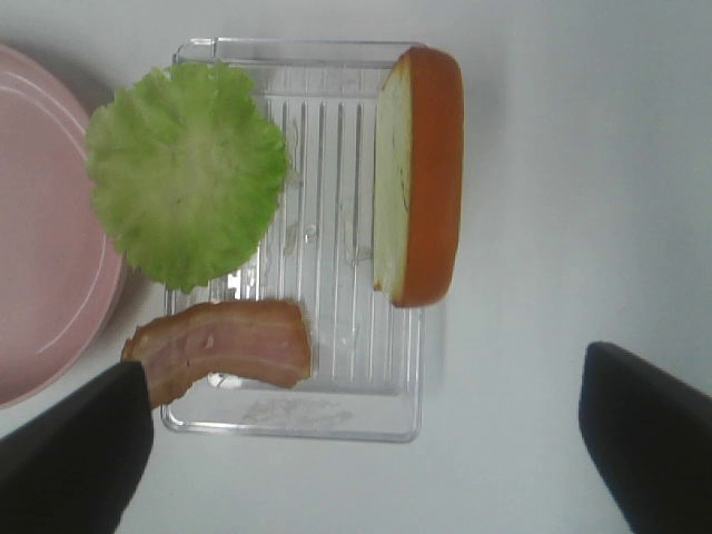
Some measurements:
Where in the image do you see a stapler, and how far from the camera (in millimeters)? I don't see the stapler anywhere in the frame.
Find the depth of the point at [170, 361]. 287 mm.
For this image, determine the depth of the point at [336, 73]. It's roughly 327 mm from the lens.
